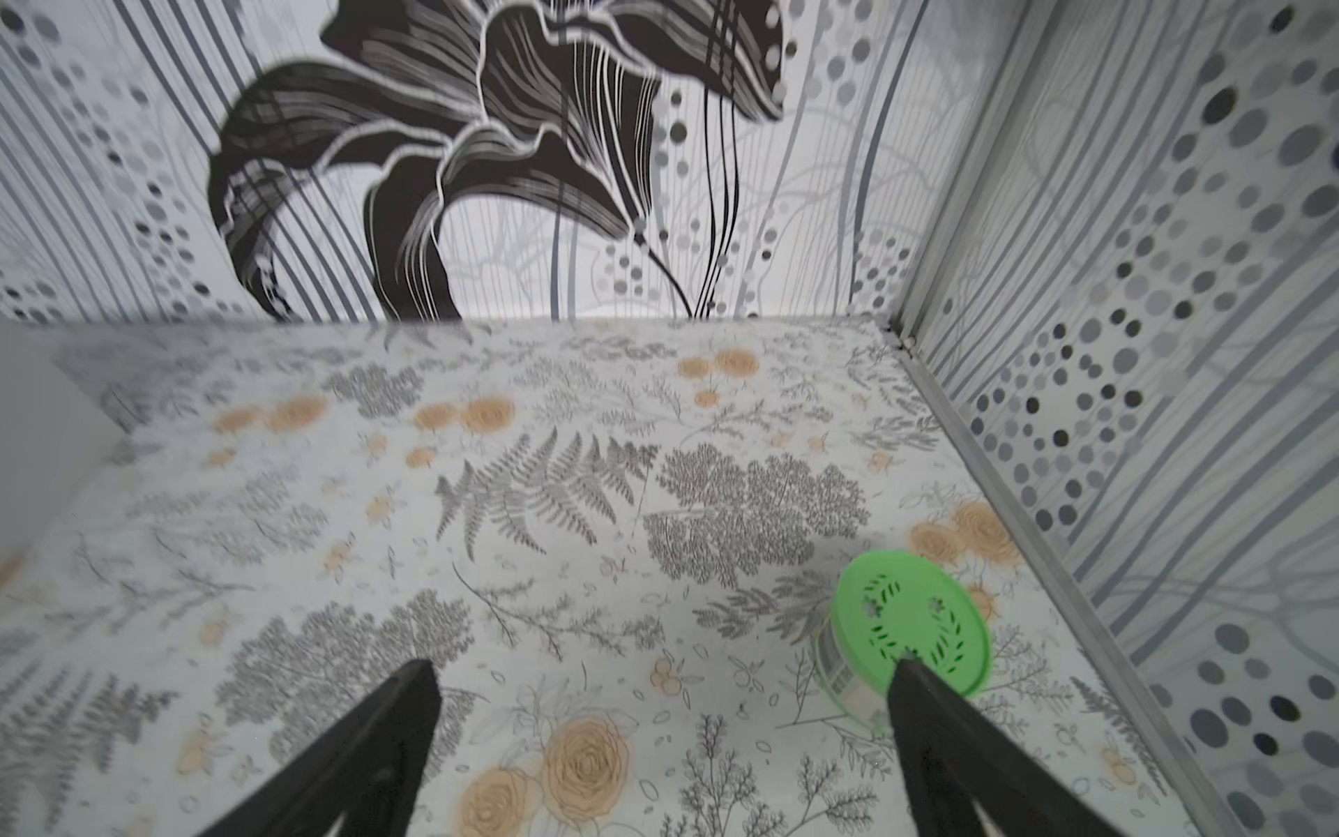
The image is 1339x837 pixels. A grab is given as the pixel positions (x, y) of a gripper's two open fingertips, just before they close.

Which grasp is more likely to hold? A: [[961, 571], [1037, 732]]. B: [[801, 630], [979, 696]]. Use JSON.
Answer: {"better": "B", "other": "misses"}

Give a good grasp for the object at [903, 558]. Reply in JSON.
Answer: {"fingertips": [[817, 576], [975, 731]]}

